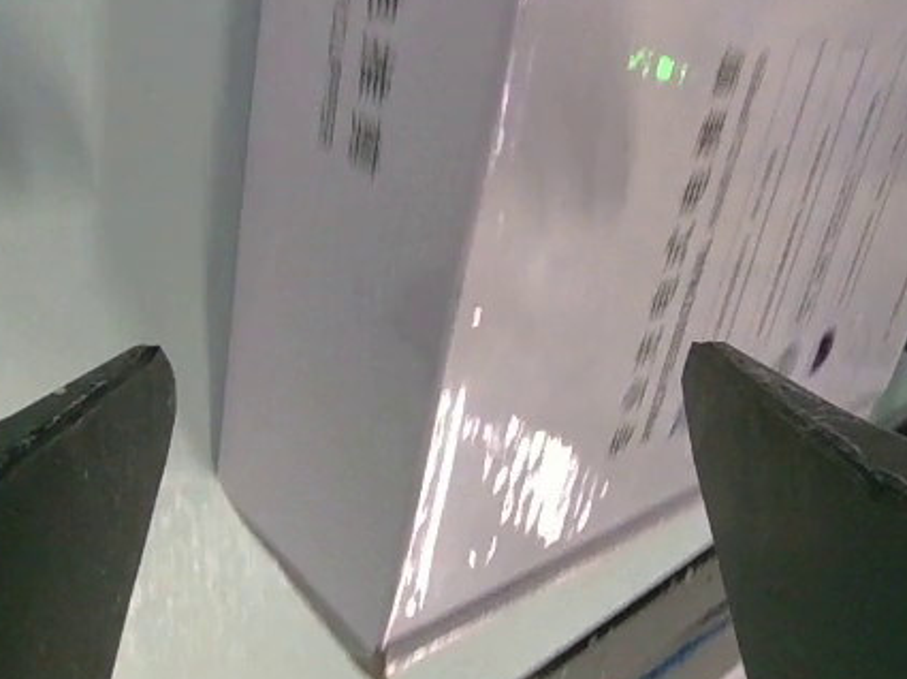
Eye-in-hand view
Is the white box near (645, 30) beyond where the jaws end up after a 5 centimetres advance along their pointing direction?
no
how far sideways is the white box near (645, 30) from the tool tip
About 34 millimetres right, I think.
